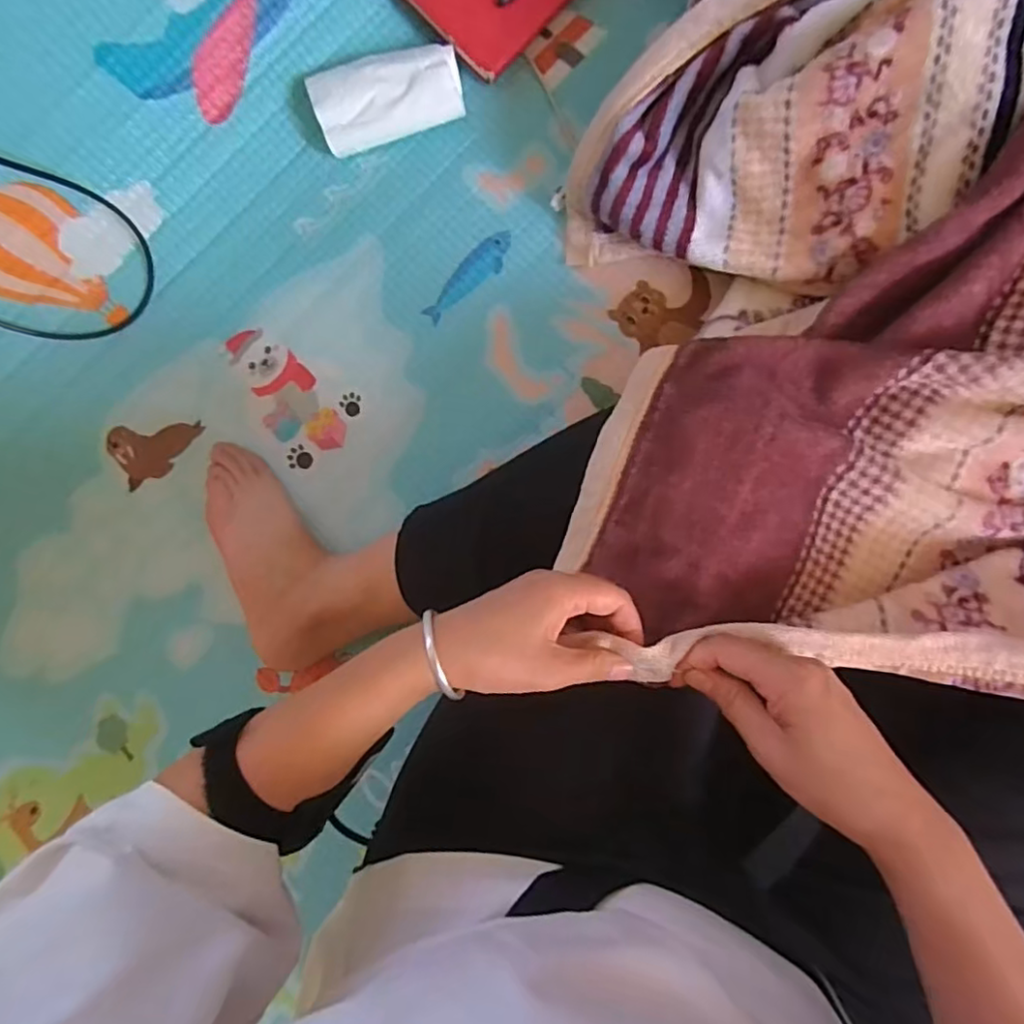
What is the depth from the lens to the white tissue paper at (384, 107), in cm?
57.5
